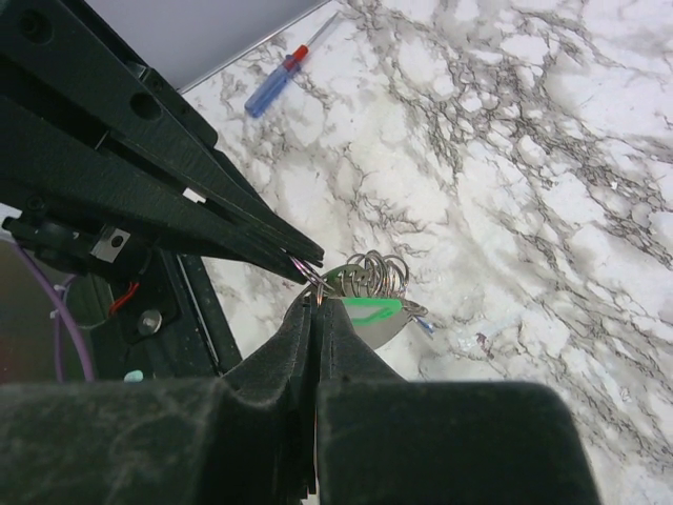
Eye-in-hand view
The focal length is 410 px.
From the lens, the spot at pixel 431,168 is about 447 mm away.
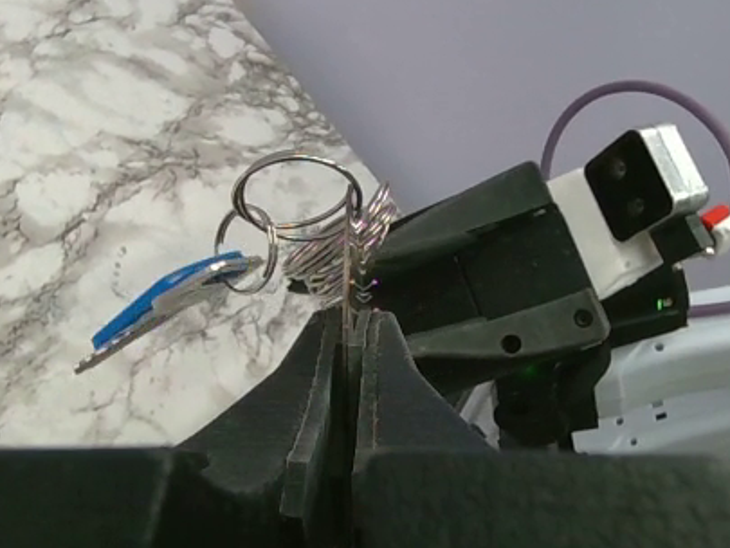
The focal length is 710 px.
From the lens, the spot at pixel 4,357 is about 435 mm away.
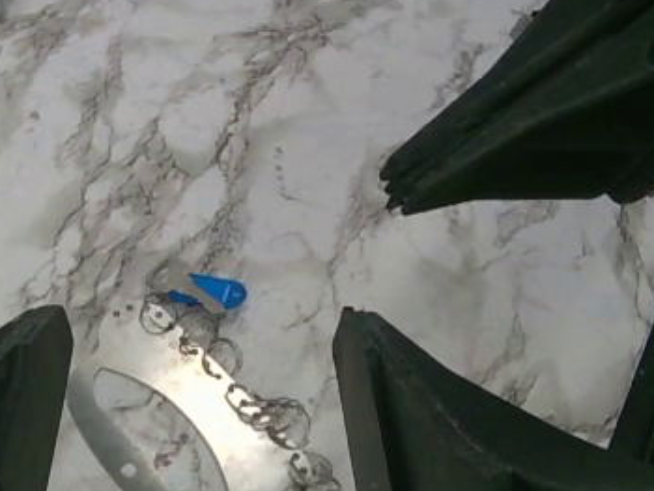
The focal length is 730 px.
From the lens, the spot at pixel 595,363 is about 491 mm away.
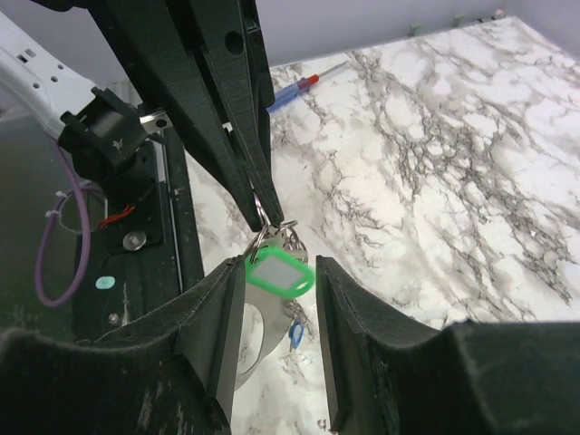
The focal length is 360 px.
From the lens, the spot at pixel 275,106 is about 591 mm away.
